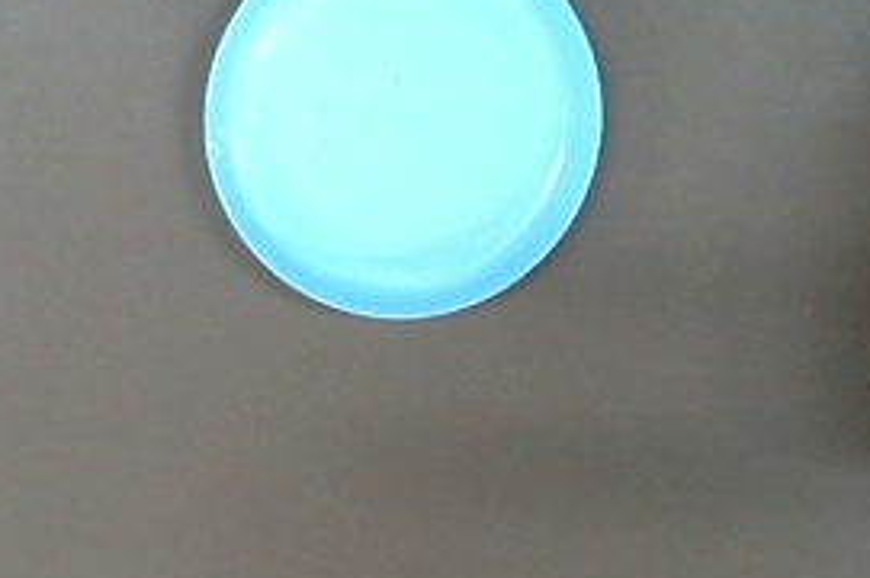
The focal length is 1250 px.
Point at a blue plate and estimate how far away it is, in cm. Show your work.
Location: (399, 101)
Edge pixels: (207, 117), (601, 117)
Size in pixels = 601 - 207 = 394 px
Real size: about 18.5 cm
Distance from the camera = focal length * real size / size in pixels = 1250 * 18.5 / 394 = 58.7 cm
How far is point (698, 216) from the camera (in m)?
0.61
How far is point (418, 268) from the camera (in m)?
0.61
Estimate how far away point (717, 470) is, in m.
0.63
